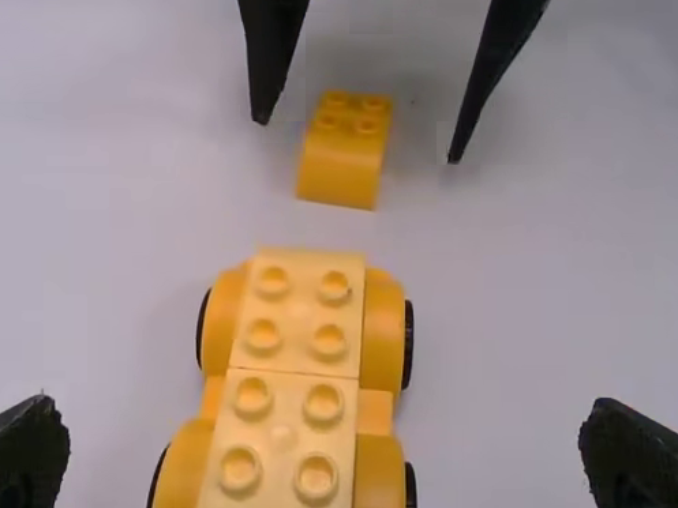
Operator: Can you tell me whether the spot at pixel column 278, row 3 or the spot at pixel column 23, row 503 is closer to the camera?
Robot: spot at pixel column 23, row 503
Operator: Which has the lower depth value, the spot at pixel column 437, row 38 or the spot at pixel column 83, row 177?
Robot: spot at pixel column 83, row 177
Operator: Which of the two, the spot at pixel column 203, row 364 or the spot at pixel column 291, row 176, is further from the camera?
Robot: spot at pixel column 291, row 176
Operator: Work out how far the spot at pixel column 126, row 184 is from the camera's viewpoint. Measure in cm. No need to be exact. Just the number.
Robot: 22
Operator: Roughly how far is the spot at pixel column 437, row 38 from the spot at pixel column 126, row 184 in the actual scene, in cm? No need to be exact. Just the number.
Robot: 19
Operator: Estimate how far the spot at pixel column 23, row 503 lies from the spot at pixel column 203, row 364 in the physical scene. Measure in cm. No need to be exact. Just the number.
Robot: 6
